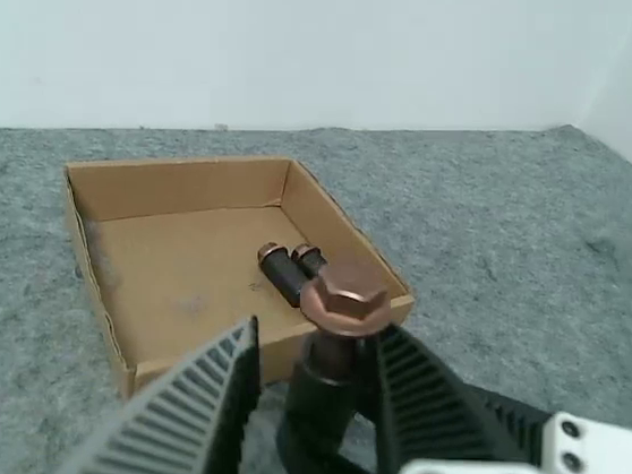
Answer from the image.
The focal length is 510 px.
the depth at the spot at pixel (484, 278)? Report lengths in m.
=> ~0.435 meters
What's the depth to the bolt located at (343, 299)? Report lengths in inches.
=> ~4.4 inches
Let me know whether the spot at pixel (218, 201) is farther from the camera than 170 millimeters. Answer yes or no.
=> yes
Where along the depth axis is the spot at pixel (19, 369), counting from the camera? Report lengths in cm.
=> ~27.6 centimeters
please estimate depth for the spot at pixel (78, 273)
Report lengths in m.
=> ~0.333 meters
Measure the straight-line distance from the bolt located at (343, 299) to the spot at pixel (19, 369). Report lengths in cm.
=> ~24.1 centimeters
